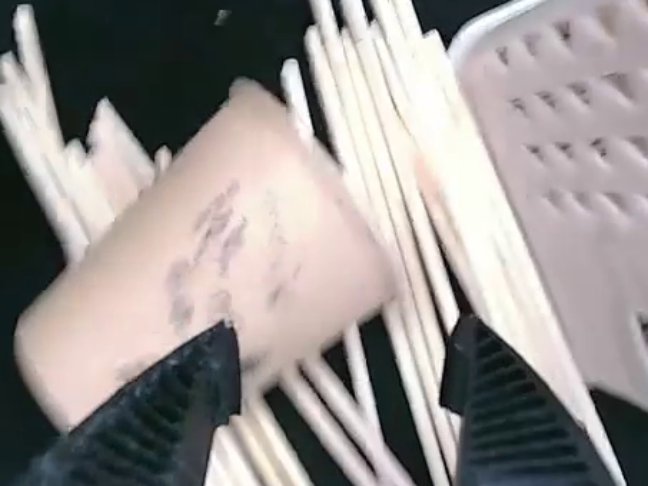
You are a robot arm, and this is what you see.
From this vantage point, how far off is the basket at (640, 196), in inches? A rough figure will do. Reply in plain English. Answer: The estimated depth of the basket at (640, 196) from the camera is 7 in.
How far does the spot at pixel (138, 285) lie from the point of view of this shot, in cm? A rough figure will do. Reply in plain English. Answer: Relative to the camera, the spot at pixel (138, 285) sits at a depth of 15 cm.
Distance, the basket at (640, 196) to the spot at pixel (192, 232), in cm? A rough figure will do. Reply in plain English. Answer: The distance of the basket at (640, 196) from the spot at pixel (192, 232) is about 12 cm.
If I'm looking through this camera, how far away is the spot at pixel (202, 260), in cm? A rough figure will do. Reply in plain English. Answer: The spot at pixel (202, 260) is at a depth of 15 cm.
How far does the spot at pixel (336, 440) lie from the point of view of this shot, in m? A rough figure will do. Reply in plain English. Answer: The camera sees the spot at pixel (336, 440) at a depth of 0.24 m.
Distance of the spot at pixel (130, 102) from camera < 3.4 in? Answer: No.
